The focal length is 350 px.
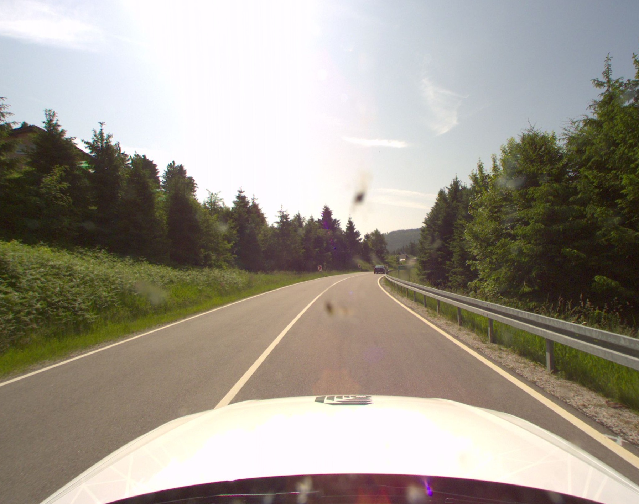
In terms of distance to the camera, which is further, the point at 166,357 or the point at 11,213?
the point at 11,213

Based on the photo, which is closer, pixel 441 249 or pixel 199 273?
pixel 199 273

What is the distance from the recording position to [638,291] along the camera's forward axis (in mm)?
10793

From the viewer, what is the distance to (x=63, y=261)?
1209cm

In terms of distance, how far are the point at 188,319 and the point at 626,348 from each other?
10402mm

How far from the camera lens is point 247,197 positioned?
162 ft

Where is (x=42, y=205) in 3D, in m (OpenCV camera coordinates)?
(-12.89, -2.11, 17.05)

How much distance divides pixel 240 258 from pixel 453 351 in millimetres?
36977

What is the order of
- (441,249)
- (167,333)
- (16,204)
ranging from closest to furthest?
(167,333) → (16,204) → (441,249)

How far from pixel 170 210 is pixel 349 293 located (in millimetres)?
14609

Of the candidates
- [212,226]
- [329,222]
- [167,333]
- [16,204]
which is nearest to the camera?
[167,333]

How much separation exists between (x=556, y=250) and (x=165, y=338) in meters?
13.0

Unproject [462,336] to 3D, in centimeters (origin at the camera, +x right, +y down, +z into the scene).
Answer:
(313, 182, 726)

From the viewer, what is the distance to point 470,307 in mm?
7699

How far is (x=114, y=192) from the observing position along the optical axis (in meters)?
21.4

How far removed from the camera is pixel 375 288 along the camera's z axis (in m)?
22.4

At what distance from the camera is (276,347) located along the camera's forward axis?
6586 millimetres

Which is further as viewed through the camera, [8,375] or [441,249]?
[441,249]

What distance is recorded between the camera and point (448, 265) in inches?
1464

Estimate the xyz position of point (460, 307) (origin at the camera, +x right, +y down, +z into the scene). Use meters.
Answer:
(3.90, 1.52, 9.24)

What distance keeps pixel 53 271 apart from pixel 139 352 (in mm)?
6244

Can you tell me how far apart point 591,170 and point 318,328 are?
40.3 feet

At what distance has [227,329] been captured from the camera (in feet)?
28.3
